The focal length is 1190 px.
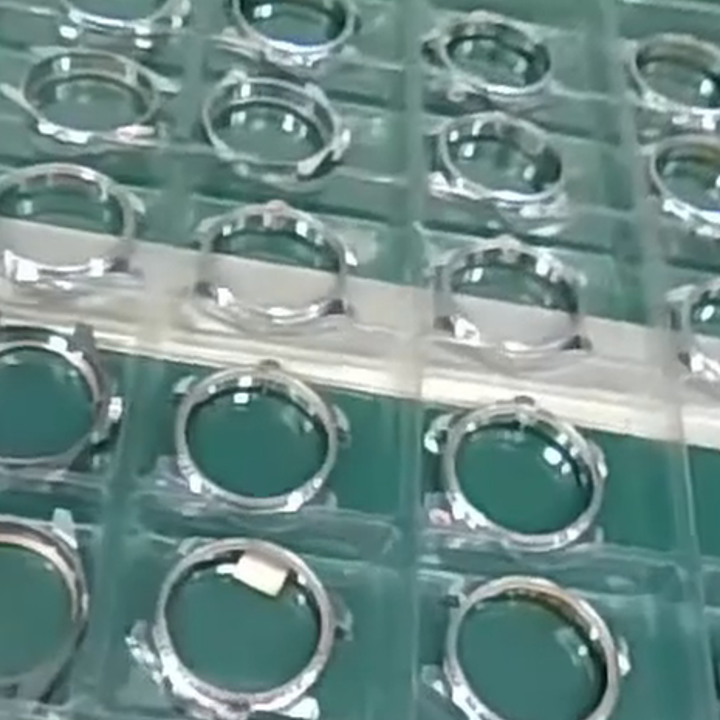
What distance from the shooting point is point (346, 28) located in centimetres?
44.2

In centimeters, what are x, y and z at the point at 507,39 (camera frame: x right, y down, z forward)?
(5.3, -11.6, 44.9)

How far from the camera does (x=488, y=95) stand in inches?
16.74

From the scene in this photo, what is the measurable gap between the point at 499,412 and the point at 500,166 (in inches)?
4.67

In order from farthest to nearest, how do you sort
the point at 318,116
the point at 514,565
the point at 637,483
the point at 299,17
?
the point at 299,17
the point at 318,116
the point at 637,483
the point at 514,565

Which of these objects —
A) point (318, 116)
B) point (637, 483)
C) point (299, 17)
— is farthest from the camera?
point (299, 17)

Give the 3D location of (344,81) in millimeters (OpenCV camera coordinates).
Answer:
(-6, -96, 422)

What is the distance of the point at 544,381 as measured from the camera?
0.344 m

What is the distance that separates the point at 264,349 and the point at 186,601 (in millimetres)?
82

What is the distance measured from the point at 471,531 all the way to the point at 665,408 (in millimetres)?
68

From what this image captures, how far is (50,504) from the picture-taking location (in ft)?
0.948

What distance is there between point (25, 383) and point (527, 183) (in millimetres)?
188

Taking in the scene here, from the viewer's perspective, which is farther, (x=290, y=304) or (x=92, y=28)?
(x=92, y=28)

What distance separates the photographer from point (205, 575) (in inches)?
11.40

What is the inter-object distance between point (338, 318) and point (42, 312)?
8.5cm

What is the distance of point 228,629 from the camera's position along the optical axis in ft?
0.947

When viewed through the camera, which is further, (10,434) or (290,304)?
(290,304)

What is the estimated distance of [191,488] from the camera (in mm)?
304

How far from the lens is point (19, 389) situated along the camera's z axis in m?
0.315

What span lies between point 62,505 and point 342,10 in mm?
231

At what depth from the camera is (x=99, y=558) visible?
28.8cm

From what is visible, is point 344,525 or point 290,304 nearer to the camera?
point 344,525

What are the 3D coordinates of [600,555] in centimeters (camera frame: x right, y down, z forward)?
(6.1, 5.0, 30.5)
